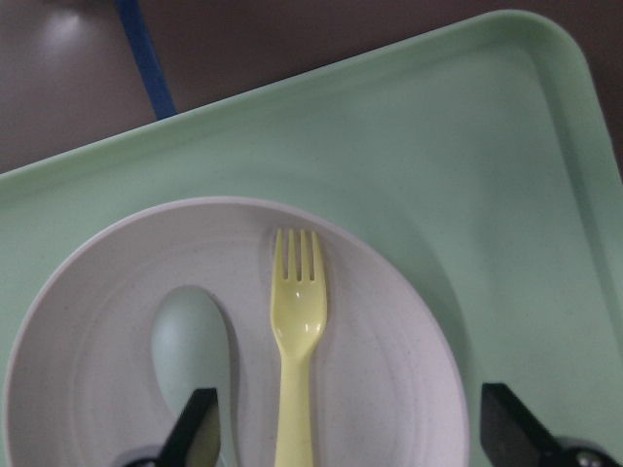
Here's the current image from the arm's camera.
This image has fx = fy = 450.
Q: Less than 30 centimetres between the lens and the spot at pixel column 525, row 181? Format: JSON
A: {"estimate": true}
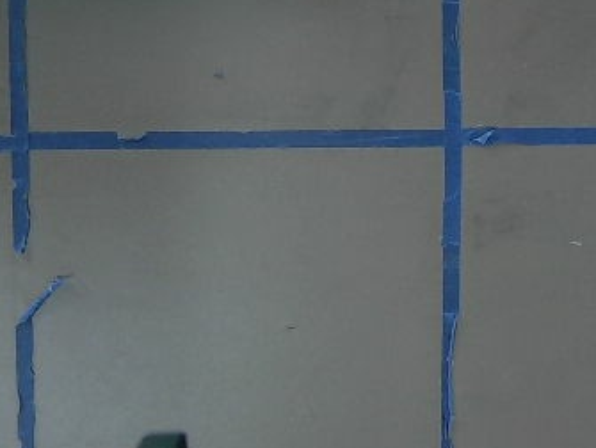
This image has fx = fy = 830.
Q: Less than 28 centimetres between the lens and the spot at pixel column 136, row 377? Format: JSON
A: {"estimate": false}
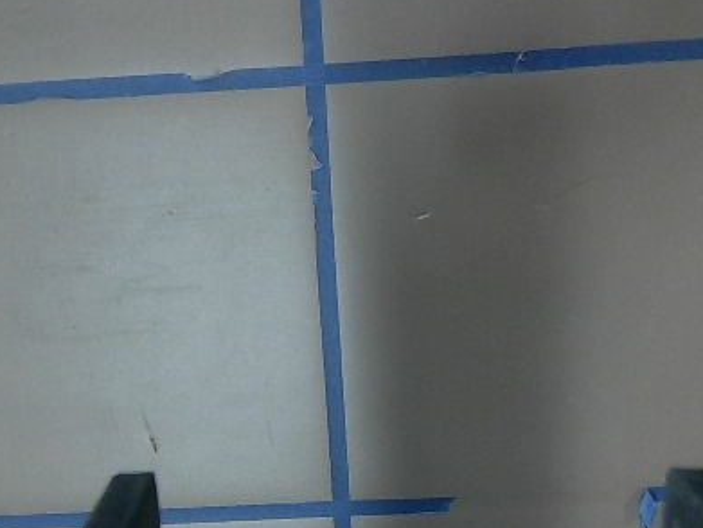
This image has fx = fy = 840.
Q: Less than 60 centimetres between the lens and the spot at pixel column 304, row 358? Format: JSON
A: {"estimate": true}
